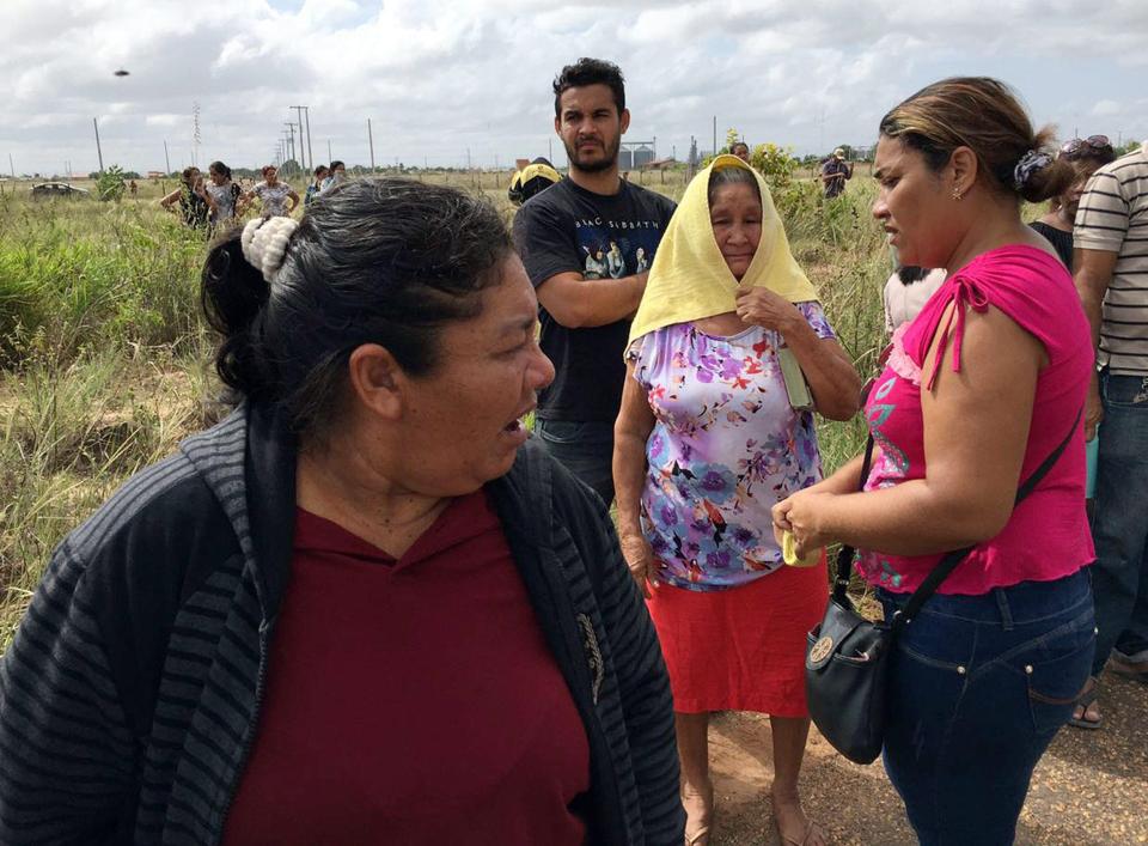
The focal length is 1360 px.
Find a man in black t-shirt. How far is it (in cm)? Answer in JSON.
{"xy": [586, 271], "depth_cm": 268.3}
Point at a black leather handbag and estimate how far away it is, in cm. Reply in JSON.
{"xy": [869, 644], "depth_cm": 183.4}
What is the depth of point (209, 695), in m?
1.367
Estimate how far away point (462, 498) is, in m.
1.528
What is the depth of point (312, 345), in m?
1.413
